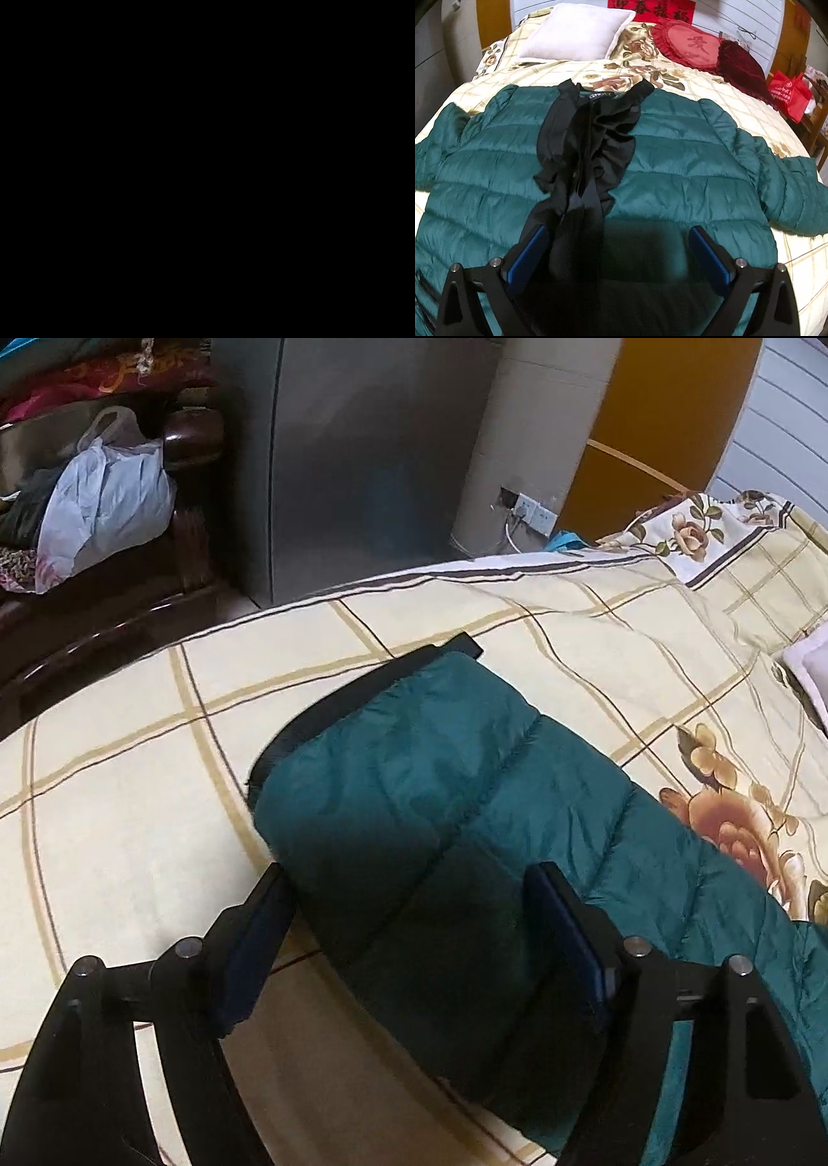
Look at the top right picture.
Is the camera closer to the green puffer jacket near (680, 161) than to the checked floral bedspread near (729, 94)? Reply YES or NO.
YES
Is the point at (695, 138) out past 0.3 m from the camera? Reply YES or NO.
NO
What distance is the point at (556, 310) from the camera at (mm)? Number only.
76
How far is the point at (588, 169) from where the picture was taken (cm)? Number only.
14.5
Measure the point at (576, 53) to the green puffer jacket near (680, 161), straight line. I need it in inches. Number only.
23.0
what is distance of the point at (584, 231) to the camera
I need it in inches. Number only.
4.5
